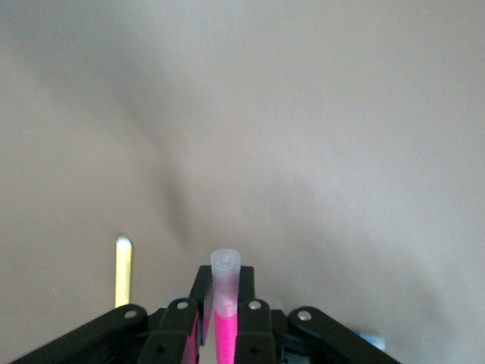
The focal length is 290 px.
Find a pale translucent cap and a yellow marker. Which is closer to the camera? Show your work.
Pale translucent cap: at (224, 259), depth ≈ 15.5 cm
Yellow marker: at (123, 244), depth ≈ 32.5 cm
Compare the depths: 15.5 < 32.5
Answer: pale translucent cap
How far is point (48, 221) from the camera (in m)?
0.32
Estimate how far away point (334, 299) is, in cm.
36.9
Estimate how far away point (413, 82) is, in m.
0.29
